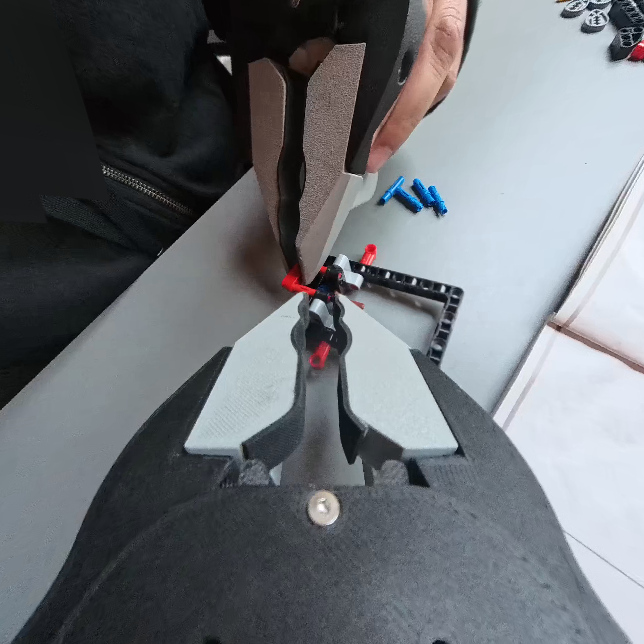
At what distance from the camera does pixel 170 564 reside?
43mm

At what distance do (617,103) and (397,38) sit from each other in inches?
8.61

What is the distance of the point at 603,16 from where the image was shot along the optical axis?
0.219 metres

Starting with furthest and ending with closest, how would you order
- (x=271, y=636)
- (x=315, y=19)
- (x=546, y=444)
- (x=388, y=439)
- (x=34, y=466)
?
(x=34, y=466)
(x=546, y=444)
(x=315, y=19)
(x=388, y=439)
(x=271, y=636)

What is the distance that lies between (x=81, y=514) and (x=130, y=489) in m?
0.157

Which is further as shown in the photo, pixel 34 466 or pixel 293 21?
pixel 34 466

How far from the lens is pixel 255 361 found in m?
0.089

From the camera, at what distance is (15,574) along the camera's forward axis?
0.148 metres

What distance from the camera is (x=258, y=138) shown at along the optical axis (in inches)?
5.39

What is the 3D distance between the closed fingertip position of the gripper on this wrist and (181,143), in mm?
173

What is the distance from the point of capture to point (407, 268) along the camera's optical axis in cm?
17.5

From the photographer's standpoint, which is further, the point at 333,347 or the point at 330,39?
the point at 333,347

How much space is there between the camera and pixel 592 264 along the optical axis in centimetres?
14.1

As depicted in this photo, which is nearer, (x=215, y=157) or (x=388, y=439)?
(x=388, y=439)

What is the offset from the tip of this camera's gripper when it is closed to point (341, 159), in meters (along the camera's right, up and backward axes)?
(0.009, 0.054, 0.039)

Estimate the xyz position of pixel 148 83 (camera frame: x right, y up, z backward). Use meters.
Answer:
(-0.113, 0.155, -0.176)

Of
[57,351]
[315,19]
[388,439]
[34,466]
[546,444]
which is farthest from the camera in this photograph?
[57,351]

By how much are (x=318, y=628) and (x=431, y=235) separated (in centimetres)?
18.9

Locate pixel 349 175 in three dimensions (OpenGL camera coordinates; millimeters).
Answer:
(12, 63, -116)

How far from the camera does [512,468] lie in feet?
0.198

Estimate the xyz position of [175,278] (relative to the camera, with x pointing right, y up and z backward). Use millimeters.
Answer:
(-111, 33, -205)

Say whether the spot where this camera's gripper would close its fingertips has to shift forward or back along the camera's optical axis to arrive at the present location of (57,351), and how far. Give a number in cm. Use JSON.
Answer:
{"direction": "forward", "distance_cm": 4.7}

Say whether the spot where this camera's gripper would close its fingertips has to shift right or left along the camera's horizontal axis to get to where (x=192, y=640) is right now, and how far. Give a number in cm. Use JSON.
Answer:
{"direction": "left", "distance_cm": 1.7}

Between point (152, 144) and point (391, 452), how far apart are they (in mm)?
248

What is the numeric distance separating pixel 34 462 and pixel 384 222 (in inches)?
10.86

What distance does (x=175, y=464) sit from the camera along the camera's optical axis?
2.38 inches

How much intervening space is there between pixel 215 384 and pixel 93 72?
20.5 cm
